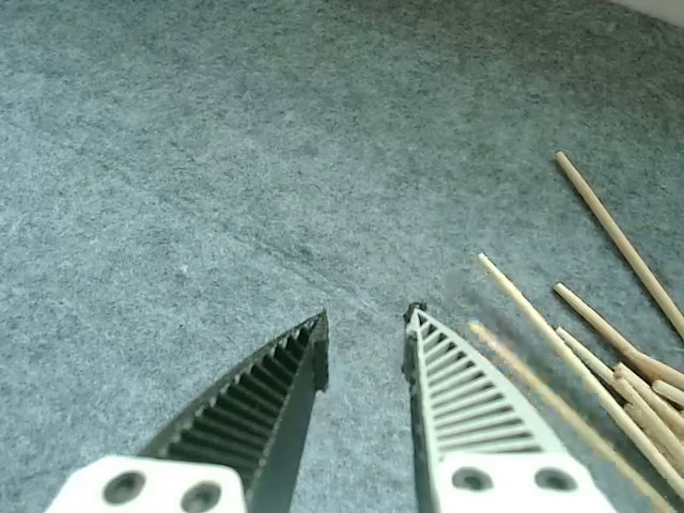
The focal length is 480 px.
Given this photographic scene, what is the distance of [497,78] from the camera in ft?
1.017

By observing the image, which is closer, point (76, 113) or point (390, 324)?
point (390, 324)

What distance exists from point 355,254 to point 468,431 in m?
0.160

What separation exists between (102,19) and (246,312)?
0.758 ft

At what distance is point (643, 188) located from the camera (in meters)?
0.273

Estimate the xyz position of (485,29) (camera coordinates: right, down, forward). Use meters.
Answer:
(0.098, -0.155, 0.333)

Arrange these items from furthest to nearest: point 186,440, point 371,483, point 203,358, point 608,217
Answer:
1. point 608,217
2. point 203,358
3. point 371,483
4. point 186,440

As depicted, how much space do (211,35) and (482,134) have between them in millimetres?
184

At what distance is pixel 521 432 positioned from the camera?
0.085 meters

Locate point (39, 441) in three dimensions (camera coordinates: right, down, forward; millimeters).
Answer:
(-122, 75, 194)

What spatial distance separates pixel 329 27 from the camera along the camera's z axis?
32.5 centimetres

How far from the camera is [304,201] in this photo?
25.7 cm

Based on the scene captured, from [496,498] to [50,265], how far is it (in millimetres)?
230

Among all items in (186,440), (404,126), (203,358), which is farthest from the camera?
(404,126)

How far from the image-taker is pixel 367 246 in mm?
246

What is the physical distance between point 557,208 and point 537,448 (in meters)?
0.209

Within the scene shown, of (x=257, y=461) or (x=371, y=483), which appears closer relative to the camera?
(x=257, y=461)

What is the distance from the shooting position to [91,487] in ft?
0.233

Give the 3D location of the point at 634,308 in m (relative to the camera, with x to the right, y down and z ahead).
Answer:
(0.143, 0.026, 0.238)

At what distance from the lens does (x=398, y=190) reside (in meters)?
0.264

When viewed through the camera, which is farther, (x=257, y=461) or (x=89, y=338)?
(x=89, y=338)

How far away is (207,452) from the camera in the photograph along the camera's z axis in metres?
0.084

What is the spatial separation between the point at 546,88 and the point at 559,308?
15.3 cm
